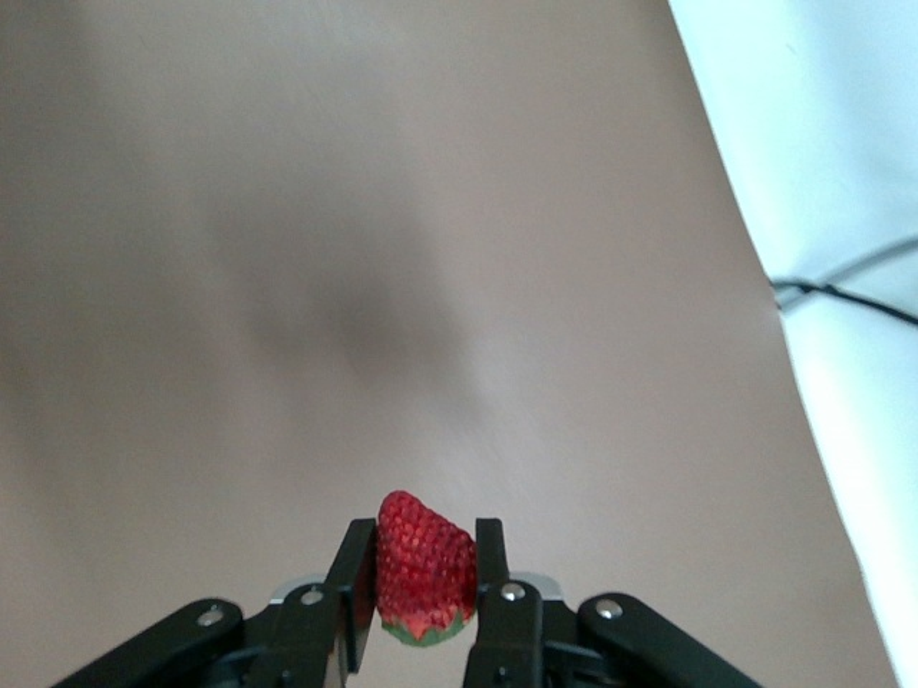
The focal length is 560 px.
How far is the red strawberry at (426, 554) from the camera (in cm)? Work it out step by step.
Actual span ~ 3.4 cm
Edge pixels: (426, 506), (426, 645)
Span in the image = 645 - 506 = 139 px
Depth = focal length * actual span / span in the image = 560 * 3.4 / 139 = 13.7 cm
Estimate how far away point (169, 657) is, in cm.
9.7
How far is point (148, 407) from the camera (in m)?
0.34
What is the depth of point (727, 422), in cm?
36.2
